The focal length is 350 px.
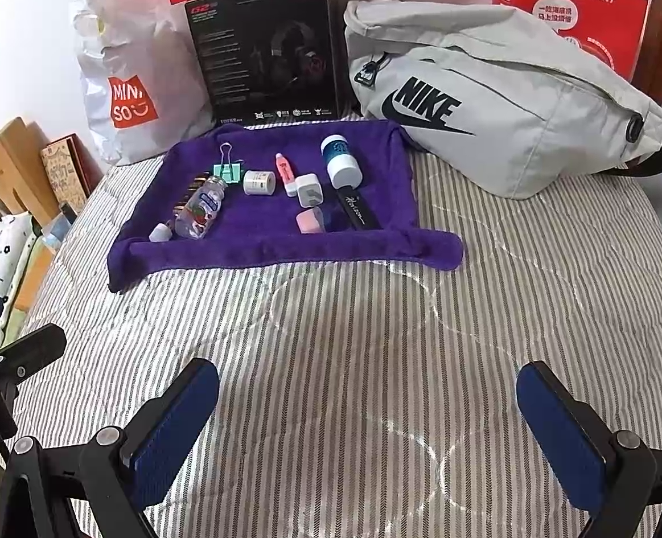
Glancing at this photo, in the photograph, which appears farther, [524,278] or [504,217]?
[504,217]

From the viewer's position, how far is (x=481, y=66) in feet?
1.019

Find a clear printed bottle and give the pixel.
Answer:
(200, 210)

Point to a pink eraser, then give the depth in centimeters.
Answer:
[309,220], 35.8 centimeters

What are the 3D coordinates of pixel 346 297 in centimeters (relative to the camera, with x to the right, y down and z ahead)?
(1.5, 2.6, 32.6)

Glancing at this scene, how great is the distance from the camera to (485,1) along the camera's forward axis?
15.23 inches

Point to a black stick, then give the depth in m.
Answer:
(359,210), 0.367 m

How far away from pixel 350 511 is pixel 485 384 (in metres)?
0.147

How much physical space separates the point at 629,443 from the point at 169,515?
310 mm

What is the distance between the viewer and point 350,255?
33.5 cm

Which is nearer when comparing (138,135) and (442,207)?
(442,207)

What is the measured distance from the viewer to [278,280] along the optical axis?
1.134ft

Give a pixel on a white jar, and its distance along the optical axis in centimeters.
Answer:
(259, 181), 39.8 centimeters

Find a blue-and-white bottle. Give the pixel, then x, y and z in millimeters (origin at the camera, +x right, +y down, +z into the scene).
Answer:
(342, 161), at (12, -121, 383)

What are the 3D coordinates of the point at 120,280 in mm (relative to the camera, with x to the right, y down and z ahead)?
(-247, 15, 358)

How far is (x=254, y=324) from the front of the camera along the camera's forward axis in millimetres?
321

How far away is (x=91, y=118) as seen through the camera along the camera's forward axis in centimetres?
46.0

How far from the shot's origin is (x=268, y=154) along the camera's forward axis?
18.40 inches

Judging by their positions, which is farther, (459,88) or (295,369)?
(459,88)

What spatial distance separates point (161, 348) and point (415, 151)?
15.40 inches

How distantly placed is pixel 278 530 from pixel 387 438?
114 mm

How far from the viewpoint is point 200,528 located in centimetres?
20.9

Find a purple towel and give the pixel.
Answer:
(270, 249)
